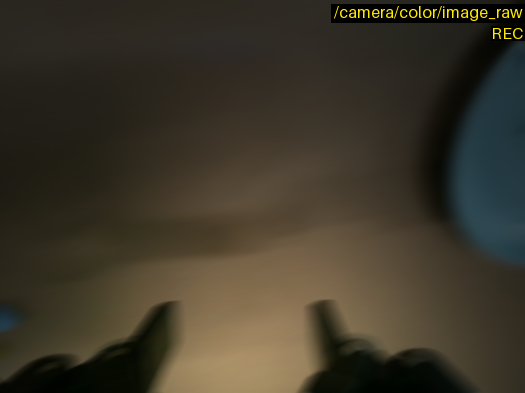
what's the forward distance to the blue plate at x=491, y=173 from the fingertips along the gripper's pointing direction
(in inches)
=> The gripper's remaining advance to be level with the blue plate at x=491, y=173 is 2.4 inches.
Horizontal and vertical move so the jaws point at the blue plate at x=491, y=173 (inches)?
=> The planar move that aligns the end effector with the blue plate at x=491, y=173 is 6.6 inches right and 2.8 inches up.
